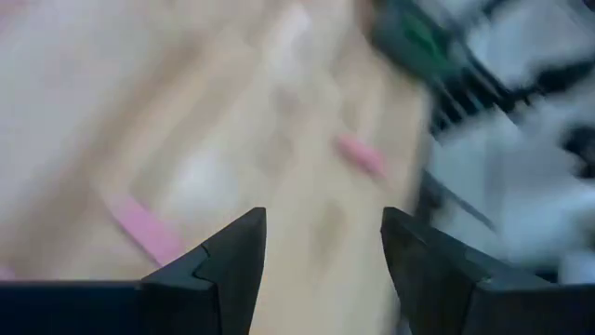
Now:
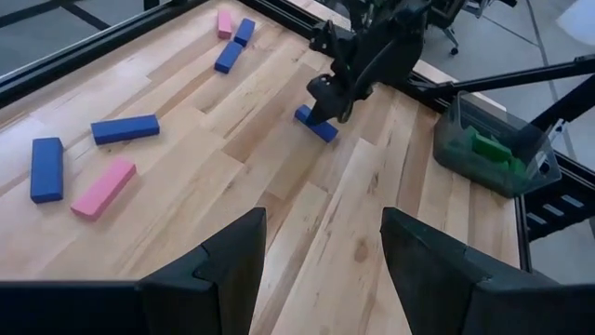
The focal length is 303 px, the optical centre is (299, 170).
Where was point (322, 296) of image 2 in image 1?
[235, 130]
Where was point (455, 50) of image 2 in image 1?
out of view
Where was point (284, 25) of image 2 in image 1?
out of view
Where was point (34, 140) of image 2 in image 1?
out of view
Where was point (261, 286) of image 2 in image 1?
[173, 111]
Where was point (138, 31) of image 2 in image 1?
out of view
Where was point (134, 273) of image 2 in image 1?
[23, 73]
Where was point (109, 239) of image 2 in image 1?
out of view
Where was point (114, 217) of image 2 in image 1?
out of view
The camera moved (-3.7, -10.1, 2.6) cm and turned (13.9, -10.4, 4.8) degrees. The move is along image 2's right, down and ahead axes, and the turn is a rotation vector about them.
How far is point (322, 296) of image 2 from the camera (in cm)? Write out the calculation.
Match in image 1: (235, 130)
Lens distortion: small
With the camera's turn undone = (235, 130) rotated by (-13.9, 10.4, -4.8) degrees = (291, 207)
Parallax in y = 207 - 296 = -89 px
Pixels from centre = 207 - 170 = 37 px
Depth = (focal length · move down - pixels from centre · move ahead) / parallax = (303 · (-10.1) - 37 · 2.6) / (-89) = (-3060.3 - 96.2) / (-89) = -3156.5 / (-89) = 35.5 cm
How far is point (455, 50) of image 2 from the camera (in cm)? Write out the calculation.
Match in image 1: out of view, so can't triangulate
Depth ≈ 319.6 cm
